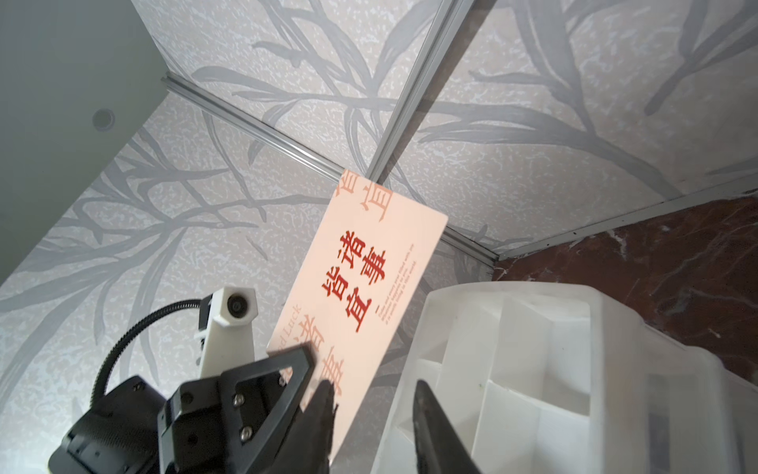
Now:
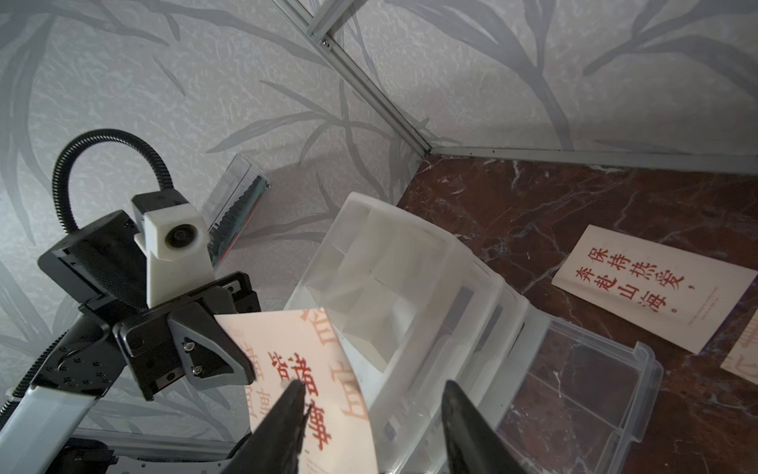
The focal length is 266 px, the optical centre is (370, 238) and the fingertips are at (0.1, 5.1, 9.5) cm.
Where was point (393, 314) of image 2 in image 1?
[541, 444]
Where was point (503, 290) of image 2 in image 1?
[724, 375]
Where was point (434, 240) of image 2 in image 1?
[564, 306]
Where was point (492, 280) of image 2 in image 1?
[694, 357]
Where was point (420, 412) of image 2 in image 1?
out of view
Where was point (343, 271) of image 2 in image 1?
[443, 387]
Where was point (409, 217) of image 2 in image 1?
[515, 287]
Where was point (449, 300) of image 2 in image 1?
[639, 398]
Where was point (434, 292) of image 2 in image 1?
[605, 376]
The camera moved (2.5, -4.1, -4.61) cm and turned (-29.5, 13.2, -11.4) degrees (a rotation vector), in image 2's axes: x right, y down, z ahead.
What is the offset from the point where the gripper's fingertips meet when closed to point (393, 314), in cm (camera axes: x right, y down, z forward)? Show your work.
Same point in image 1: (541, 444)
Lens distortion: small
Corrected for the turn = (541, 444) rotated by (29.5, -13.2, 11.4) degrees = (420, 284)
Disparity in y = 284 - 314 = -30 px
Pixels from centre = 284 - 238 = 46 px
Depth = (focal length * move down - pixels from centre * move ahead) / disparity = (266 * (-4.1) - 46 * (-4.61)) / (-30) = (-1090.6 - (-212.06)) / (-30) = -878.54 / (-30) = 29.3 cm
Right of the camera ≈ 2.5 cm
Down from the camera ≈ 7.8 cm
From the fingertips = (right, down, depth) - fingertips = (2.5, 7.8, 29.3) - (0.1, 5.1, 9.5) = (2.4, 2.7, 19.8) cm
Between the fingers? no
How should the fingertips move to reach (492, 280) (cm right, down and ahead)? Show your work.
Same point in image 1: (694, 357)
Lens distortion: small
Corrected for the turn = (694, 357) rotated by (29.5, -13.2, 11.4) degrees = (541, 244)
Disparity in x = 541 - 492 = 49 px
Pixels from centre = 541 - 370 = 171 px
Depth = (focal length * move right - pixels from centre * move ahead) / disparity = (266 * 2.5 - 171 * (-4.61)) / 49 = (665 - (-788.31)) / 49 = 1453.31 / 49 = 29.7 cm
Right of the camera ≈ 13.7 cm
Down from the camera ≈ 4.4 cm
From the fingertips = (right, down, depth) - fingertips = (13.7, 4.4, 29.7) - (0.1, 5.1, 9.5) = (13.6, -0.7, 20.2) cm
Between the fingers? no
